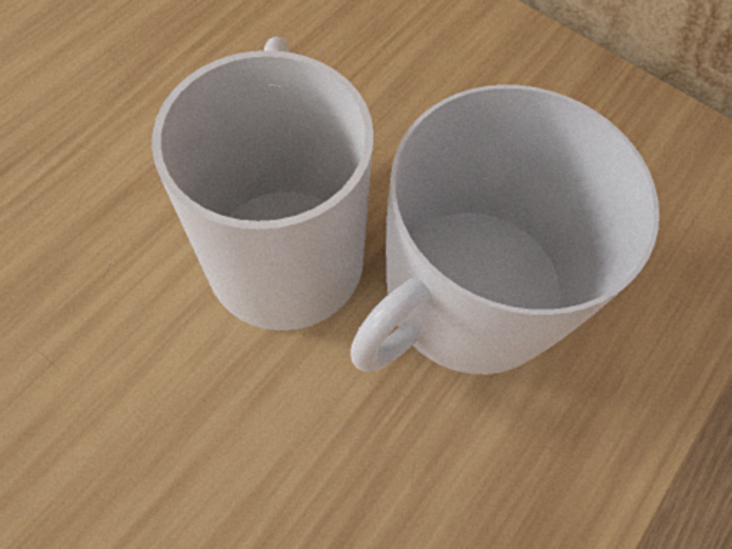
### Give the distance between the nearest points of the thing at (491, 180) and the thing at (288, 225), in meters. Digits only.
0.008

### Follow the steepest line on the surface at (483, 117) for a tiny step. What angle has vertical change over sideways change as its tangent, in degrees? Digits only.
88

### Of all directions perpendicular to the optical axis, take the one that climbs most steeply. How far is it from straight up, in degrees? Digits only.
65

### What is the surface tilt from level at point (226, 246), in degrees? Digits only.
90

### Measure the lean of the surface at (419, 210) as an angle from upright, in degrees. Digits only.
5

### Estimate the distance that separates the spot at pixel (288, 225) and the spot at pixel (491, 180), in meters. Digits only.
0.130

